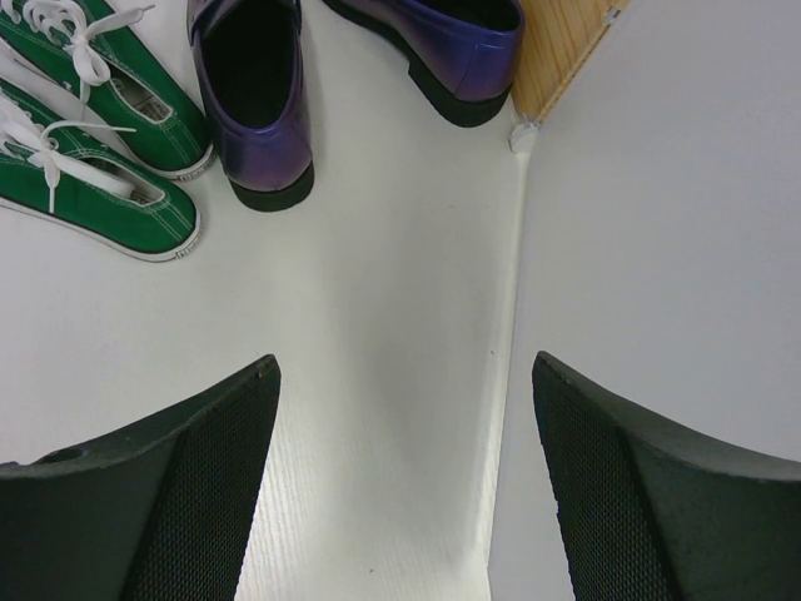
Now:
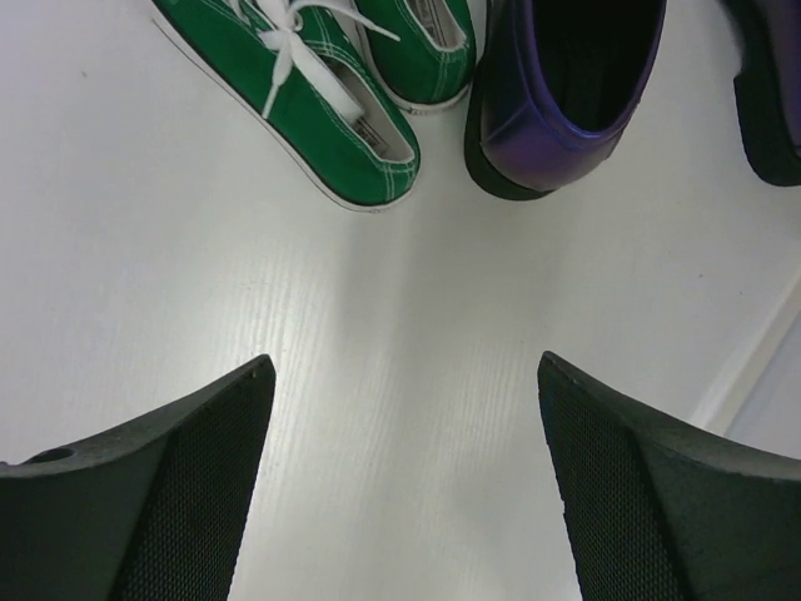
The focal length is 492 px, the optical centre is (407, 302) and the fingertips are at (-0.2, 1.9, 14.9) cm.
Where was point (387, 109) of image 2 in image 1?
[146, 178]
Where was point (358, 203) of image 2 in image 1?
[157, 252]
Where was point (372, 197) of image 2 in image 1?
[163, 242]
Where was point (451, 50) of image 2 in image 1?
[164, 120]
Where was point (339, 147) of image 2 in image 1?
[121, 214]
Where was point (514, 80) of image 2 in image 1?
[214, 121]
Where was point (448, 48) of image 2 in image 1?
[162, 119]
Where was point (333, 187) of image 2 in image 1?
[134, 247]
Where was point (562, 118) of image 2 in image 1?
[245, 128]
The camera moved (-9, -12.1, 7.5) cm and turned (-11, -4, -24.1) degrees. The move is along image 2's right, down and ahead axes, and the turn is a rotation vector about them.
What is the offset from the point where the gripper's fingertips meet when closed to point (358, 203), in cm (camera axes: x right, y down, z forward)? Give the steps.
Match in image 1: (157, 252)
Lens distortion: small
Corrected for the turn = (157, 252) rotated by (11, 4, 24.1) degrees = (248, 64)
Shift in y = 64 - 203 = -139 px
Pixels from centre = 64 - 302 = -238 px
Depth = (focal length × move down - pixels from centre × move ahead) / shift = (492 × (-12.1) - (-238) × 7.5) / (-139) = (-5953.2 - (-1785)) / (-139) = -4168.2 / (-139) = 30.0 cm
Right of the camera = (x - centre x) × depth / focal length = (358 - 407) × 30.0 / 492 = -3.0 cm
Down from the camera = (y - centre y) × depth / focal length = (203 - 302) × 30.0 / 492 = -6.0 cm
From the fingertips = (right, down, depth) - fingertips = (-3.0, -6.0, 30.0) - (-0.2, 1.9, 14.9) = (-2.8, -7.9, 15.1) cm
Between the fingers? no
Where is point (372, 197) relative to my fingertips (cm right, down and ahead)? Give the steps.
Match in image 1: (163, 242)
Lens distortion: small
Corrected for the turn = (163, 242) rotated by (11, 4, 24.1) degrees = (257, 56)
Shift in y = 56 - 197 = -141 px
Pixels from centre = 56 - 302 = -246 px
Depth = (focal length × move down - pixels from centre × move ahead) / shift = (492 × (-12.1) - (-246) × 7.5) / (-141) = (-5953.2 - (-1845)) / (-141) = -4108.2 / (-141) = 29.1 cm
Right of the camera = (x - centre x) × depth / focal length = (372 - 407) × 29.1 / 492 = -2.1 cm
Down from the camera = (y - centre y) × depth / focal length = (197 - 302) × 29.1 / 492 = -6.2 cm
From the fingertips = (right, down, depth) - fingertips = (-2.1, -6.2, 29.1) - (-0.2, 1.9, 14.9) = (-1.9, -8.1, 14.2) cm
Between the fingers? no
